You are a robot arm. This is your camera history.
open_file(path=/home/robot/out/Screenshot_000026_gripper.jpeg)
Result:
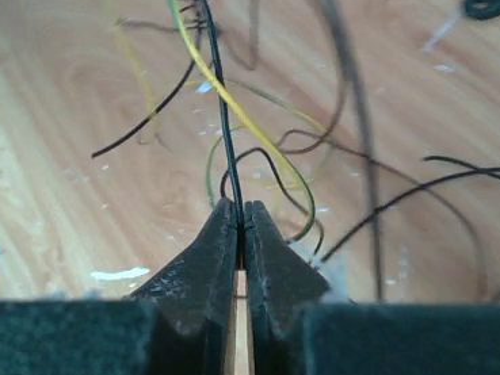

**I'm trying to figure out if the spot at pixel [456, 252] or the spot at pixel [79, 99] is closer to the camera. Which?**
spot at pixel [456, 252]

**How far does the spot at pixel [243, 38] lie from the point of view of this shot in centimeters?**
37.4

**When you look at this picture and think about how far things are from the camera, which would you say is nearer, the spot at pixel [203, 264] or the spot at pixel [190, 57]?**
spot at pixel [203, 264]

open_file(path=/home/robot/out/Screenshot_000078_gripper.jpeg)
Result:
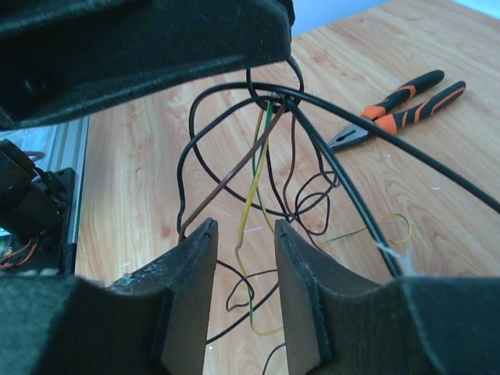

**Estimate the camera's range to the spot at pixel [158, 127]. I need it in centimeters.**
50.4

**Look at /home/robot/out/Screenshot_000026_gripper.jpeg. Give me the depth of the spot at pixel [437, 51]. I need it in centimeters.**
34.7

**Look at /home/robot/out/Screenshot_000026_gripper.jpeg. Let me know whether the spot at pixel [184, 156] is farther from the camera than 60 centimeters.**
No

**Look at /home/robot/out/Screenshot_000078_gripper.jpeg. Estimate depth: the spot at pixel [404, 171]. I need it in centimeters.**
34.2

